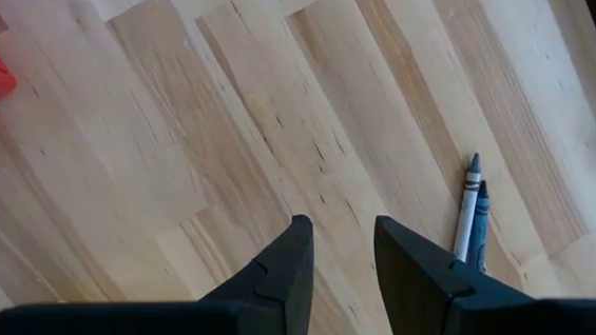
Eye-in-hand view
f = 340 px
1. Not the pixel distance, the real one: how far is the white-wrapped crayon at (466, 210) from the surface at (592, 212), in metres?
I'd say 0.105 m.
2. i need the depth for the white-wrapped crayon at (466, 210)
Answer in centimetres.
Around 22.0 cm.
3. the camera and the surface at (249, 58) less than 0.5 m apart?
yes
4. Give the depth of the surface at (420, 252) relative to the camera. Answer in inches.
It's 3.0 in away.
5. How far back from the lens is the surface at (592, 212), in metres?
0.235 m.
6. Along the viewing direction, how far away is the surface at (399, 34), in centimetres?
It's about 21.0 cm away.
